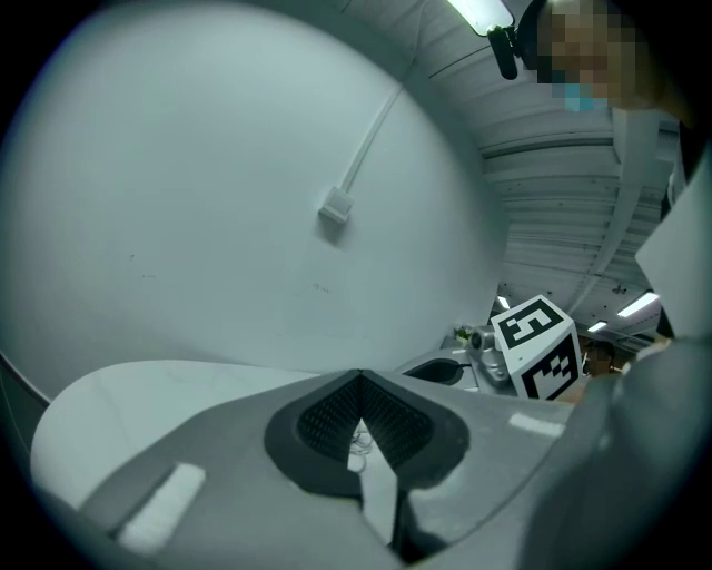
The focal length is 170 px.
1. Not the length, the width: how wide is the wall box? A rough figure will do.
About 8cm.
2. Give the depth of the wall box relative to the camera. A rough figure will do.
About 46cm.
